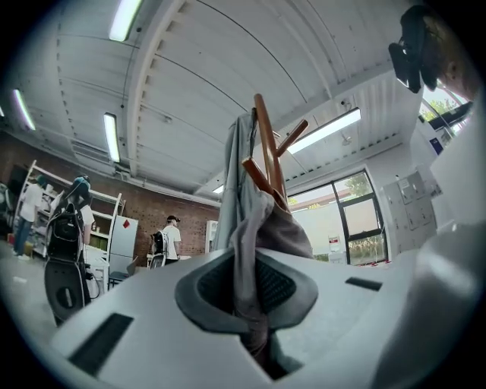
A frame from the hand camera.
Which is nearer to the camera, would you say: the spot at pixel <154, 182> or the spot at pixel <202, 133>?
[A] the spot at pixel <154, 182>
[B] the spot at pixel <202, 133>
B
Which is nearer to the camera, would you say: the spot at pixel <142, 191> or the spot at pixel <208, 126>?
[A] the spot at pixel <208, 126>
[B] the spot at pixel <142, 191>
A
Which is nearer to the camera, would you say: the spot at pixel <310, 178> or the spot at pixel <249, 162>?
[A] the spot at pixel <249, 162>
[B] the spot at pixel <310, 178>
A
Along the viewing direction, how far away is the spot at pixel <318, 176>?
[A] 2.76 metres
[B] 1.43 metres
[C] 0.38 metres
[D] 0.74 metres
A
how far away is the spot at pixel <202, 133> from the spot at pixel <154, 182>
[A] 2.46 metres
[B] 6.03 metres
[C] 3.85 metres
A
